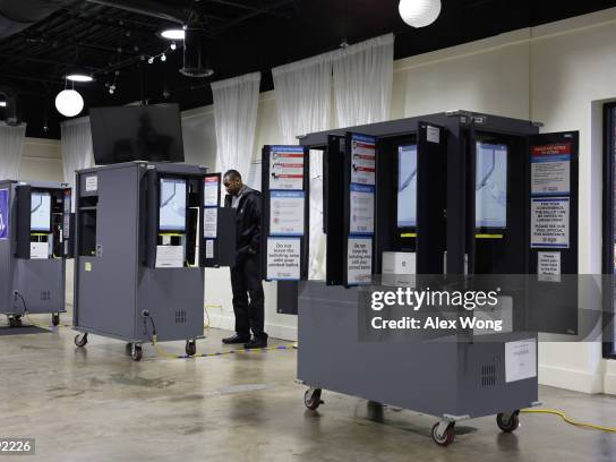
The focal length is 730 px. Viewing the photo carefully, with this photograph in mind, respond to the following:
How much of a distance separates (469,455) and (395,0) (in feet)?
14.7

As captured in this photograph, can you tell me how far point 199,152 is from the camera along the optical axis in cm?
993

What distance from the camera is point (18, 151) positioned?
495 inches

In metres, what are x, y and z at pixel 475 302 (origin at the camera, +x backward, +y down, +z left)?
(-4.13, 0.40, -0.94)

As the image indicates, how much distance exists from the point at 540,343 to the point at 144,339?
3.43 metres

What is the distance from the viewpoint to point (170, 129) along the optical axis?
30.4 feet

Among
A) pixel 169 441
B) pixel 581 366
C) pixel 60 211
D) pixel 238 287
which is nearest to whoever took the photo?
pixel 169 441

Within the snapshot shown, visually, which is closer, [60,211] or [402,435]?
[402,435]

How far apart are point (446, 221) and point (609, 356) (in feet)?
7.92

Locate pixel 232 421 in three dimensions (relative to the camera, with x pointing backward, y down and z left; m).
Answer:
(-4.53, 1.18, 0.47)

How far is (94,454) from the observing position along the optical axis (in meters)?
3.80

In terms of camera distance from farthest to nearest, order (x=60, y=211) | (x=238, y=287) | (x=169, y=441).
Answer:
(x=60, y=211) > (x=238, y=287) > (x=169, y=441)

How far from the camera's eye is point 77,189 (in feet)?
24.3

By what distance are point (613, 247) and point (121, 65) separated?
7284 mm

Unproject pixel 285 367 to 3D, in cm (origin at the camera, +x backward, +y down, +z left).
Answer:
(-644, 120, 19)

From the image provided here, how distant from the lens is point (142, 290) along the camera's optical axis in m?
6.60

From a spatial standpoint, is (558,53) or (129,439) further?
(558,53)

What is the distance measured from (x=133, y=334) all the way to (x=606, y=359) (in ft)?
13.1

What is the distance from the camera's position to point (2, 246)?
29.5 feet

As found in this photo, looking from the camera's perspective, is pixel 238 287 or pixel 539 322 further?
pixel 238 287

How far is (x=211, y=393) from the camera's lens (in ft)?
17.6

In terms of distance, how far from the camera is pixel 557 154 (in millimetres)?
4295

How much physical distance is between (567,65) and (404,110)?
1689mm
